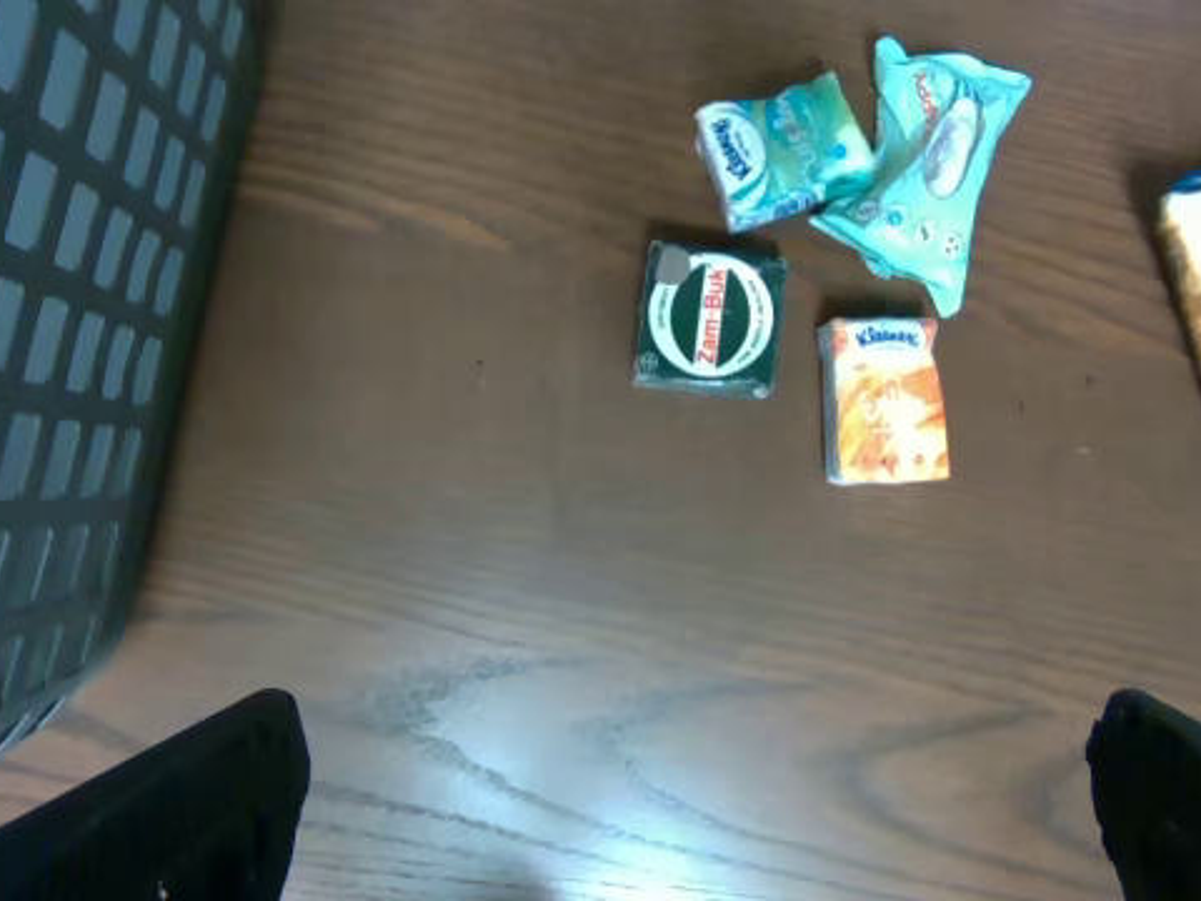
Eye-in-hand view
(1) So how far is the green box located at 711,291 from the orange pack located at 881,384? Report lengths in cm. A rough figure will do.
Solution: 9
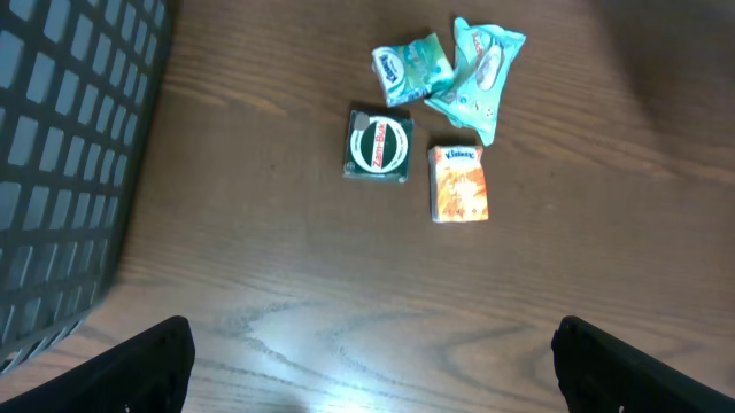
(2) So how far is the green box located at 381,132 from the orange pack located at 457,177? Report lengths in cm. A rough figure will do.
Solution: 8
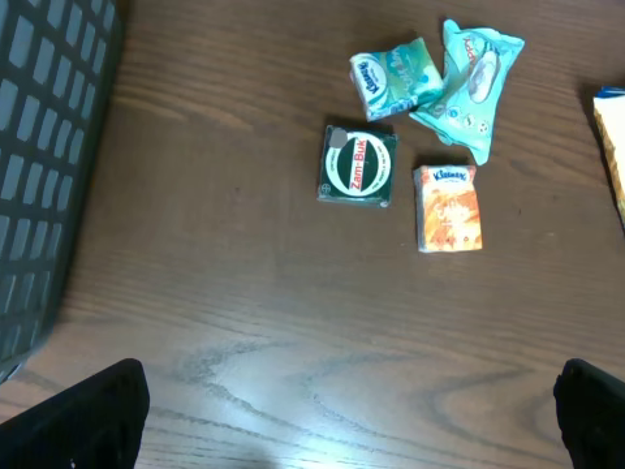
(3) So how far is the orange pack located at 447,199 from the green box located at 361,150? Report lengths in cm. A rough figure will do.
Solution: 8
